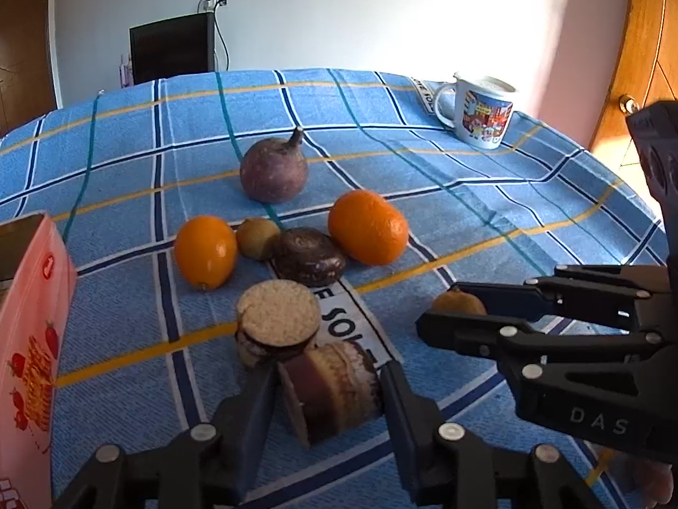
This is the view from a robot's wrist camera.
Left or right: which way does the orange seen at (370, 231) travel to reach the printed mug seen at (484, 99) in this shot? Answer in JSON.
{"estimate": "right"}
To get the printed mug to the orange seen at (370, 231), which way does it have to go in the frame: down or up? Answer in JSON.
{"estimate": "down"}
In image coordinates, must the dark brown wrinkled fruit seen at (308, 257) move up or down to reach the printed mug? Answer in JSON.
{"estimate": "up"}
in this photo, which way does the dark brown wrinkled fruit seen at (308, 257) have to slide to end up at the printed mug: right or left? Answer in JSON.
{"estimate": "right"}
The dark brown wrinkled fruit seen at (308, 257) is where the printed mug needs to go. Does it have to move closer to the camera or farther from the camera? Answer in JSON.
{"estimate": "closer"}
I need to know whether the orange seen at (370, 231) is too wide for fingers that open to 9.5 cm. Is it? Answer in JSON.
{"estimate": false}
